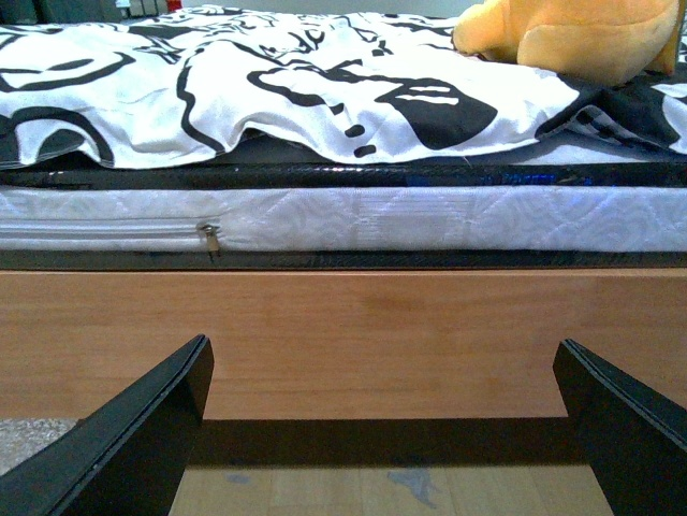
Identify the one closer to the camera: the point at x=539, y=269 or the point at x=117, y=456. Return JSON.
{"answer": "point at x=117, y=456"}
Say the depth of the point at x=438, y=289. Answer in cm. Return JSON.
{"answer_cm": 33.5}
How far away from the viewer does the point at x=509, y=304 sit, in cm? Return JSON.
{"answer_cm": 34.1}
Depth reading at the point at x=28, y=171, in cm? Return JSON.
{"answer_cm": 29.7}
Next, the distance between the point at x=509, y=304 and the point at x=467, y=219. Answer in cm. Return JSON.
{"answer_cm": 8.3}
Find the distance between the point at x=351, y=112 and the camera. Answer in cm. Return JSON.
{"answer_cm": 29.9}
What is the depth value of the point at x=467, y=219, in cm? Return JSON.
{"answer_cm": 31.0}
